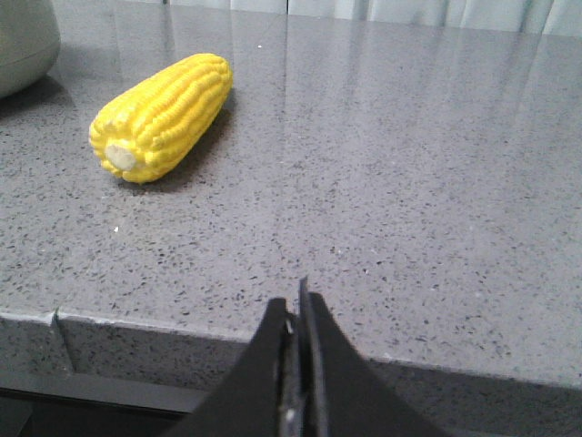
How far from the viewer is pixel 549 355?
0.181 metres

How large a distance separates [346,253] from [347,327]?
48mm

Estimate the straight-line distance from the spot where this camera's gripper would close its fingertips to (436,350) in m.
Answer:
0.089

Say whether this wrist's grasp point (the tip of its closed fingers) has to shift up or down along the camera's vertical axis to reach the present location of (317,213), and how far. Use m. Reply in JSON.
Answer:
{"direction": "up", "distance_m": 0.029}

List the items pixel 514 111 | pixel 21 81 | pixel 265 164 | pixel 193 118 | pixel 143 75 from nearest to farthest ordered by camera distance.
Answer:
pixel 193 118 → pixel 265 164 → pixel 21 81 → pixel 514 111 → pixel 143 75

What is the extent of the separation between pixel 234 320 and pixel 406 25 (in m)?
0.623

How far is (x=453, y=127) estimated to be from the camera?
0.366 meters

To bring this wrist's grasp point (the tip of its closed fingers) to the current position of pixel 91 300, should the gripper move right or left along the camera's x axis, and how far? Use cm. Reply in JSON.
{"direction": "left", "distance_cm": 8.7}

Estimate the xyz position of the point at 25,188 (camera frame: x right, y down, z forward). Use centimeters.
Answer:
(-15.2, -1.2, 26.1)

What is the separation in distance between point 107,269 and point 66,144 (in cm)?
13.9

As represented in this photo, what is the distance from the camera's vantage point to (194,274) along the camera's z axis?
209 mm

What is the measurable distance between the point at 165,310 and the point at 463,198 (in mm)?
187

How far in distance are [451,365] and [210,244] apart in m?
0.123

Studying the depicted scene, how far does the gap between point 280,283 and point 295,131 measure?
0.548ft

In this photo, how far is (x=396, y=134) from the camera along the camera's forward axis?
349 mm

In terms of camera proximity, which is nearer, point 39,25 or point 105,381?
point 105,381

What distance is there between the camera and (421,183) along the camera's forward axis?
0.289 meters

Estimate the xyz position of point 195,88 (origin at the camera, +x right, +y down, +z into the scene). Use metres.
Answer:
(-0.060, -0.078, 0.293)

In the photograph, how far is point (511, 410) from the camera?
0.589 feet

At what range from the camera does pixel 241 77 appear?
0.441 metres

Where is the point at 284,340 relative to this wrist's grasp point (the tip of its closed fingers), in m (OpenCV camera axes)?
(-0.004, -0.005, -0.025)

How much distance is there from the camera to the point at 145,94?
0.264 m

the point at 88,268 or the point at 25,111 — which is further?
the point at 25,111

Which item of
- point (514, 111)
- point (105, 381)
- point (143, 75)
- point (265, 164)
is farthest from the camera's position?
point (143, 75)

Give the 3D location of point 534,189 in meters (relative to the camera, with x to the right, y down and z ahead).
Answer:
(0.158, -0.012, 0.289)

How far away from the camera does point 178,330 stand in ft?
0.595

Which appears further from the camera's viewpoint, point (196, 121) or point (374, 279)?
point (196, 121)
